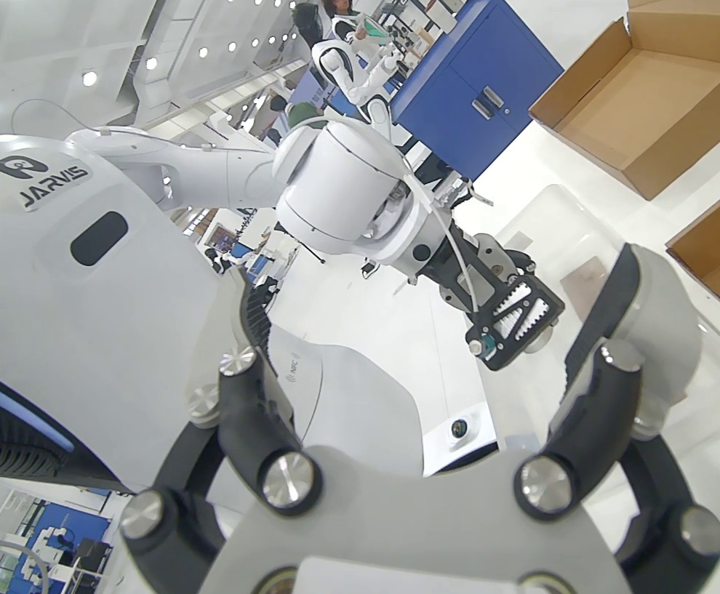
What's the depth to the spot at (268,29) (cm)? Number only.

555.9

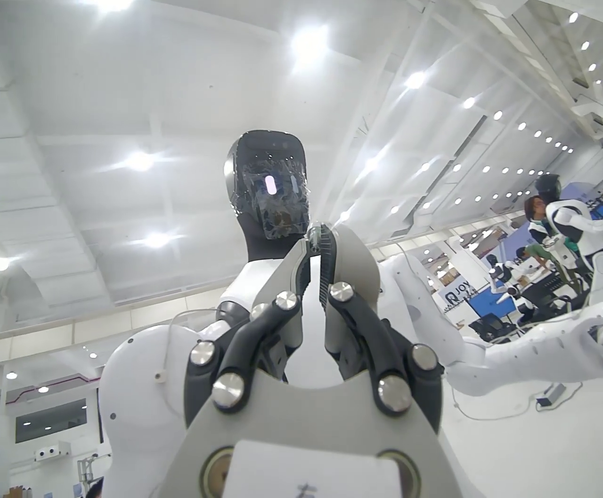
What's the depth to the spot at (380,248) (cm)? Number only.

680.8

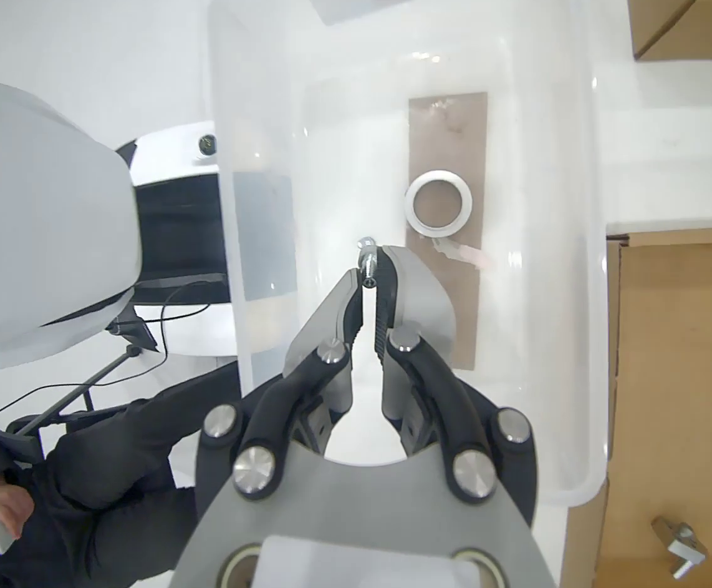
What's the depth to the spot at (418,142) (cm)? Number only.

22.5

